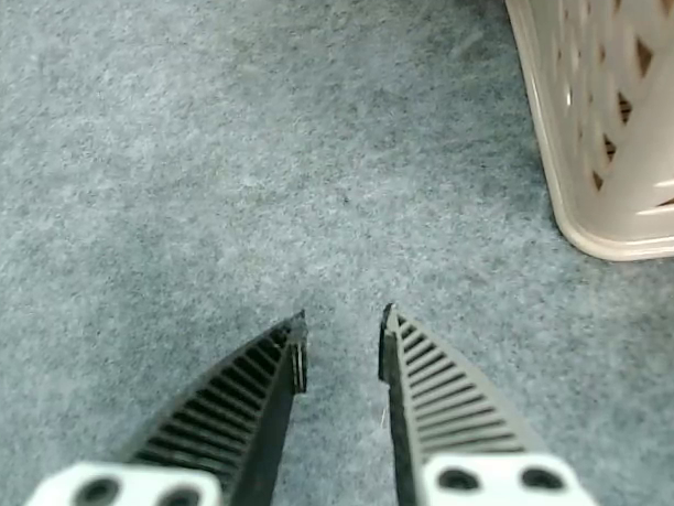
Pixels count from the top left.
The point at x=664, y=204 is at a depth of thirteen centimetres.
The point at x=597, y=66 is at a depth of twelve centimetres.
The point at x=325, y=54 is at a depth of twenty-three centimetres.
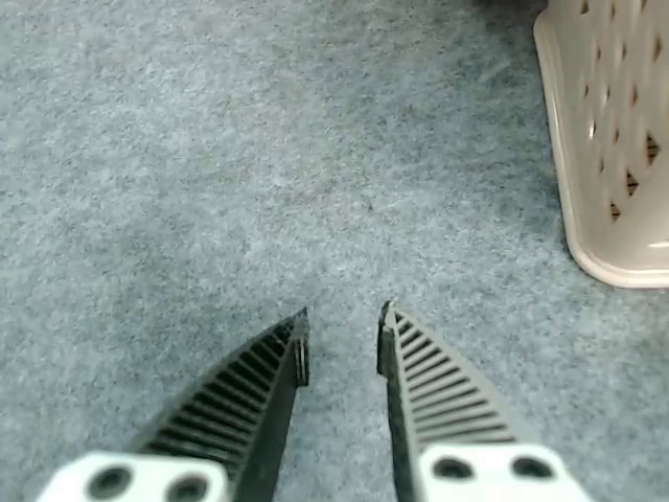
The point at x=227, y=194 is at a depth of twenty-one centimetres.
The point at x=92, y=312 is at a depth of twenty centimetres.
The point at x=81, y=345 is at a depth of nineteen centimetres.
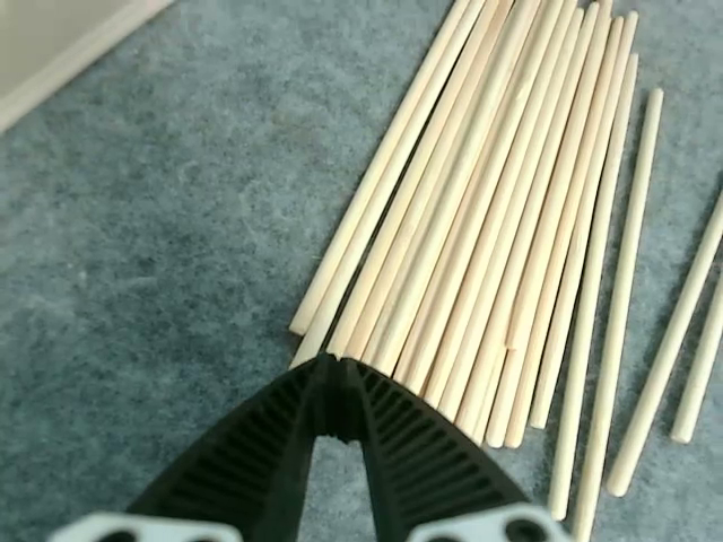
The point at x=447, y=68 is at a depth of twenty-two centimetres.
The point at x=156, y=269 is at a depth of seventeen centimetres.
The point at x=525, y=378 is at a depth of eighteen centimetres.
